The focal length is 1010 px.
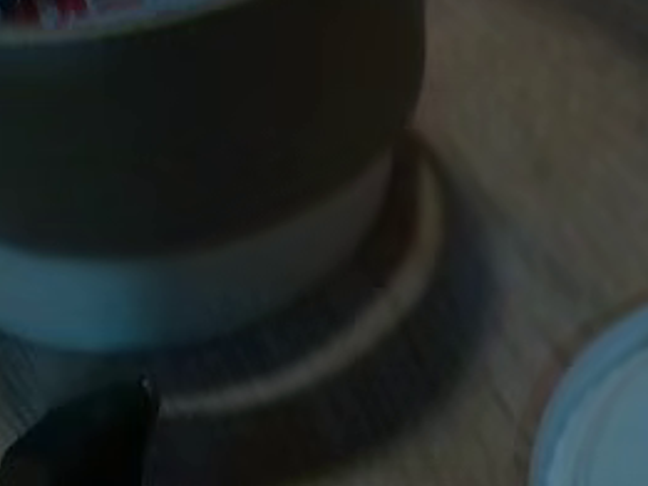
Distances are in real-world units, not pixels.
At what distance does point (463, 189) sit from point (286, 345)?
40mm

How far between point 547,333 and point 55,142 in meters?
0.07

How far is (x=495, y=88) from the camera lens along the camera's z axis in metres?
0.17

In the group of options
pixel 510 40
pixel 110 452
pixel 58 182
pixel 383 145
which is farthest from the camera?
pixel 510 40

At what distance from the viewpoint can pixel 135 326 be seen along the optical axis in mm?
135

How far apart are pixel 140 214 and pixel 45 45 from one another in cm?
2.6

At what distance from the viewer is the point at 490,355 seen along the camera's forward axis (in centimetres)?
13.5

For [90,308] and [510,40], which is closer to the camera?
[90,308]

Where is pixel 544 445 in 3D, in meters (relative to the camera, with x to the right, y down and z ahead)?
(0.027, 0.025, 0.124)

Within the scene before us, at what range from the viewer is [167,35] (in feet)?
0.33

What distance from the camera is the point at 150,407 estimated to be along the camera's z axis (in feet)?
0.35

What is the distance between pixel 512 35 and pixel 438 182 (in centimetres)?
4.0

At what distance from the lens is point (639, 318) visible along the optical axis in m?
0.13

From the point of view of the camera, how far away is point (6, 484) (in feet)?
0.28

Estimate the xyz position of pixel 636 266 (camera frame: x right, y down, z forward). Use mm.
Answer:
(45, 3, 144)

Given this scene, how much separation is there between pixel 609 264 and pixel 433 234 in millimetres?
26

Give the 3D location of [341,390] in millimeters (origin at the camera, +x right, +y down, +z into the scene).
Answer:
(2, 19, 133)

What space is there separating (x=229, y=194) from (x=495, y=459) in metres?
0.05

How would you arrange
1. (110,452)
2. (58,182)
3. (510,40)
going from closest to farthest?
(110,452) → (58,182) → (510,40)

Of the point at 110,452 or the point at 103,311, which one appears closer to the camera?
the point at 110,452

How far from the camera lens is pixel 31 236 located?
0.12 meters

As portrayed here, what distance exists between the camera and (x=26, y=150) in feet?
0.36

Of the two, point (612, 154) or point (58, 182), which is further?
point (612, 154)
